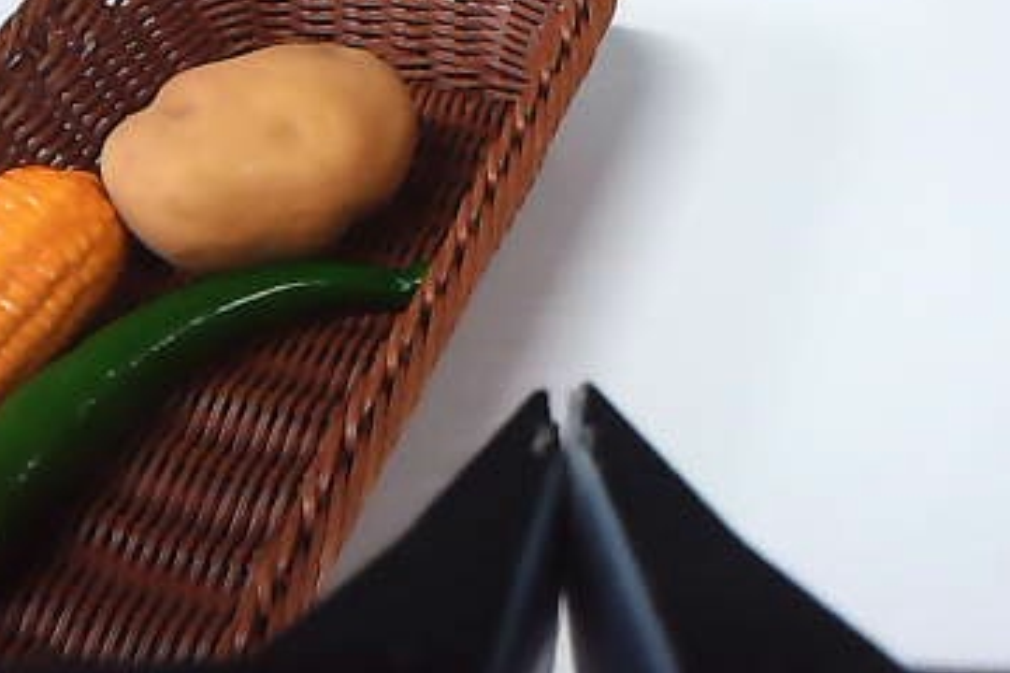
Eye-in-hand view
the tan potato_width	61 mm.
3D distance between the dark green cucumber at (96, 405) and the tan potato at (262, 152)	80 mm.
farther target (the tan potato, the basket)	The tan potato.
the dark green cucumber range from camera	335 mm.
